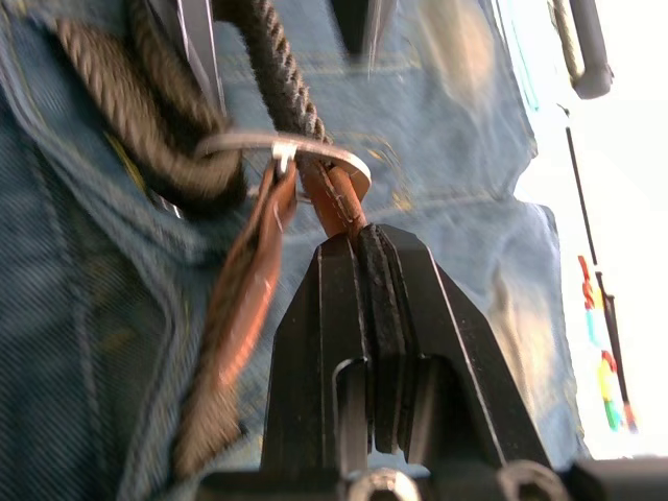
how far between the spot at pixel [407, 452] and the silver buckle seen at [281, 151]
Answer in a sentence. My estimate is 3 inches.
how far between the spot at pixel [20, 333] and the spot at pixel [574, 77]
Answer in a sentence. My estimate is 24 inches.
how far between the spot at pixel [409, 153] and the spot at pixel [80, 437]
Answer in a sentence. My estimate is 8 inches.
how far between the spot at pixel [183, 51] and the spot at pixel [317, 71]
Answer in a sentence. My estimate is 4 inches.
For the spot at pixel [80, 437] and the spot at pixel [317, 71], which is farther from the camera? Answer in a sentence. It would be the spot at pixel [317, 71].
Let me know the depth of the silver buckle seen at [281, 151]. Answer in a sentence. The depth is 4 inches.
